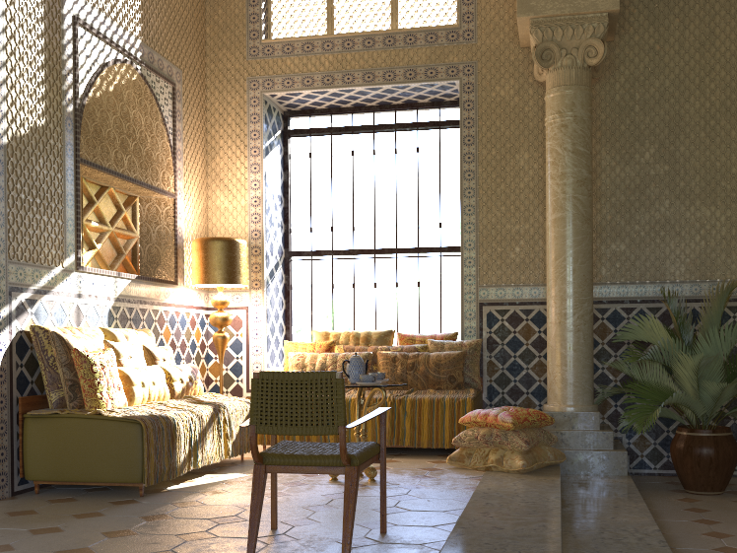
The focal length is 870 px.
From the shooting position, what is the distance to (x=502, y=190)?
468 inches

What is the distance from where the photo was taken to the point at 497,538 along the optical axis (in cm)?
601

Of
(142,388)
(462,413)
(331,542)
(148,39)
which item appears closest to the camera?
(331,542)

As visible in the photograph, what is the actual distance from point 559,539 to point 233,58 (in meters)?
9.11

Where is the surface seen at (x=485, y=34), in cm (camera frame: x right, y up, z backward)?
(158, 326, -1211)

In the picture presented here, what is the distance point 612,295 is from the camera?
1148 cm

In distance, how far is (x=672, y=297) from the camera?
10.4m

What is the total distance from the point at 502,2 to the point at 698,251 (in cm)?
424

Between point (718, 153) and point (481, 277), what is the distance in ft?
11.2

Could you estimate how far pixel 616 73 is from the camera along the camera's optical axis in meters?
11.7

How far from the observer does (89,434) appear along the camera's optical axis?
7891 millimetres

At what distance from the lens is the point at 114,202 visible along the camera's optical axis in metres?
10.7

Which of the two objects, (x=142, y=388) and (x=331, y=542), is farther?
(x=142, y=388)

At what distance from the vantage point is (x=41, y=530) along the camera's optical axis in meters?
6.44

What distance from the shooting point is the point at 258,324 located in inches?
492

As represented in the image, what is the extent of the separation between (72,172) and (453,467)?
515 centimetres

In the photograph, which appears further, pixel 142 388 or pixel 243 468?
pixel 243 468

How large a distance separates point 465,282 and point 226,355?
11.8 feet

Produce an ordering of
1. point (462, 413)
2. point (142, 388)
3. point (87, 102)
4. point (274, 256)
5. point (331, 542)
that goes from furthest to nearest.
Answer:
point (274, 256)
point (462, 413)
point (87, 102)
point (142, 388)
point (331, 542)

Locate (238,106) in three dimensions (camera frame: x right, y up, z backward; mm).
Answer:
(-1853, 2410, -12808)

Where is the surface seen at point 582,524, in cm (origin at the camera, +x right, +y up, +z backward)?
(184, -213, -730)

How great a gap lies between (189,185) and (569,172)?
5.12 metres

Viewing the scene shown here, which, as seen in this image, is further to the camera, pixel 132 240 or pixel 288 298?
pixel 288 298
